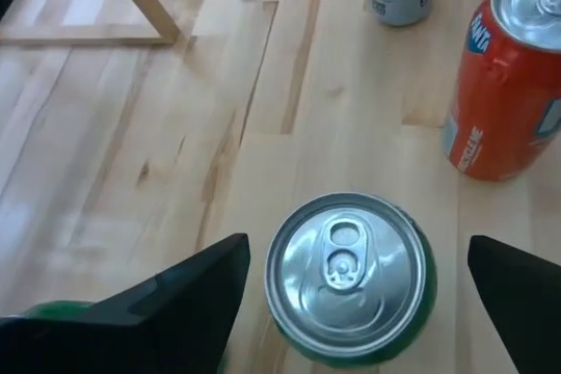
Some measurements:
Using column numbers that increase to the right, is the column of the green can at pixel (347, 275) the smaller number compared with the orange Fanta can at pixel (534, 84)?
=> yes
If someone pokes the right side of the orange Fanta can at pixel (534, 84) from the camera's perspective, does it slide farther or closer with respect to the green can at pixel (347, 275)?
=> closer
